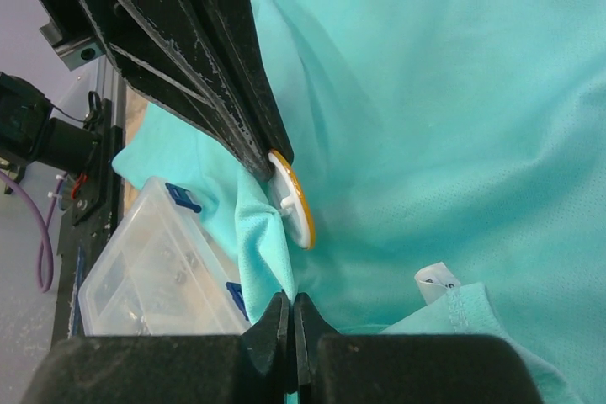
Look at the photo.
In the approach direction, what's the distance between the fingertips and the shirt near (456,125) (inches)? Number only. 3.3
Would you say the shirt near (456,125) is left or right of the gripper? right
